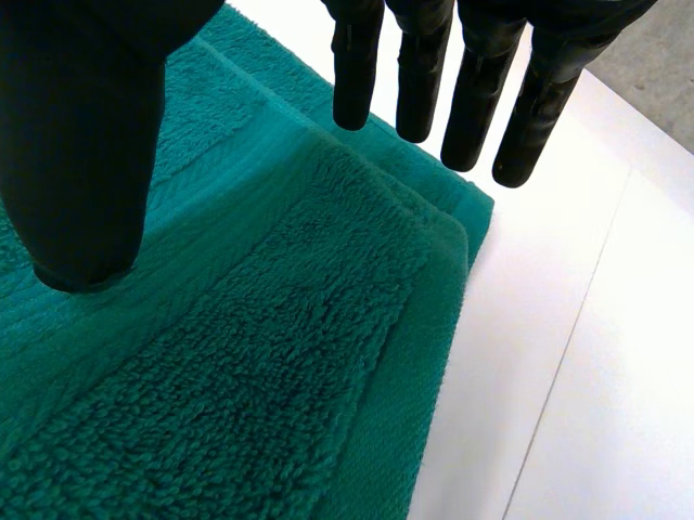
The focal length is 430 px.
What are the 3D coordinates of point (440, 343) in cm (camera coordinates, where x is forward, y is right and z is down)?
(12.4, 2.8, 2.5)

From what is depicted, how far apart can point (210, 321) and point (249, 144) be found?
0.080 meters

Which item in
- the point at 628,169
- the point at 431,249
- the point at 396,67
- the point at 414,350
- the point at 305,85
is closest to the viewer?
the point at 414,350

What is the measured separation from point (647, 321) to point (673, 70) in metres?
0.360

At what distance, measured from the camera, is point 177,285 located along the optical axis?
0.114 metres

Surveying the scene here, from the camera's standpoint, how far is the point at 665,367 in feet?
0.712

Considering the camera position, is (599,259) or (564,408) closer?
(564,408)

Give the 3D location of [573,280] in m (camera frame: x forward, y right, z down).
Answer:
(0.224, 0.121, 0.012)

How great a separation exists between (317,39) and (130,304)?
0.680 ft

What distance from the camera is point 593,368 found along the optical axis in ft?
0.636

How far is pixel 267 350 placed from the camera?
107 millimetres

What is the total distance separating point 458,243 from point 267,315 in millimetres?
83

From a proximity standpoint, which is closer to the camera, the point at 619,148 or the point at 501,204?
the point at 501,204

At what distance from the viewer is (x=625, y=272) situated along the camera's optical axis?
0.252 m

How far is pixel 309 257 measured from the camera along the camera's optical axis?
0.440ft

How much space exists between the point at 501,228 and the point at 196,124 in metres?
0.154

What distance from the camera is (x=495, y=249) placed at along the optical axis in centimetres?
20.9

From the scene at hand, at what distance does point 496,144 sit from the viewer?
10.58 inches

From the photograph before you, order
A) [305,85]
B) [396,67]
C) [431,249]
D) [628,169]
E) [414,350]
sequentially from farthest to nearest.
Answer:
[628,169] > [396,67] > [305,85] > [431,249] > [414,350]

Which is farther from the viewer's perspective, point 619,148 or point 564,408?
point 619,148

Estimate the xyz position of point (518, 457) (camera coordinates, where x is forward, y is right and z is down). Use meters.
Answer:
(0.152, 0.063, 0.072)

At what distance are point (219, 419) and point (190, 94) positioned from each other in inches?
5.09

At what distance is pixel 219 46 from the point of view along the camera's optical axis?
0.204 m
